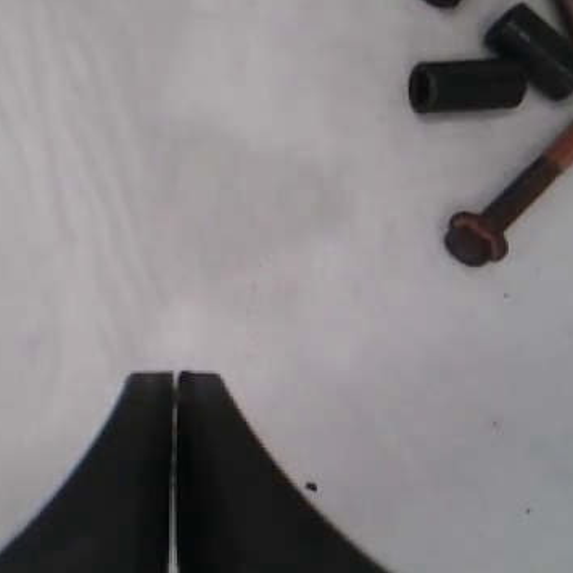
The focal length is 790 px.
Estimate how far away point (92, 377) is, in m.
0.246
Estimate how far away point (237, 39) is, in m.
0.272
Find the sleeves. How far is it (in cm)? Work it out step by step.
Pixel: (467, 86)
Opposite edges: (466, 59), (468, 111)
Apparent size = √((468 - 466)² + (111 - 59)²) = 52 px
Actual size ≈ 1.7 cm
Distance = focal length × actual size / apparent size = 790 × 1.7 / 52 = 25.8 cm
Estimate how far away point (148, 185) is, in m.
0.258
